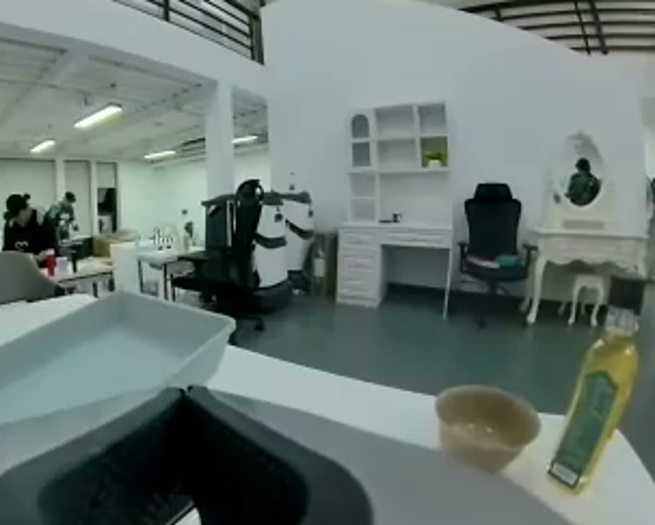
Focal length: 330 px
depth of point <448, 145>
approx. 3.04 meters
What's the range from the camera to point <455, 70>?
approx. 2.94 meters
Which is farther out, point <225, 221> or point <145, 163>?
point <145, 163>
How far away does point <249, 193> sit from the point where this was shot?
approx. 2.12 meters
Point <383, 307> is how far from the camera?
approx. 3.12 meters
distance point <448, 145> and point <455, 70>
approx. 0.73 meters
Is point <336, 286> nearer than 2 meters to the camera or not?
no
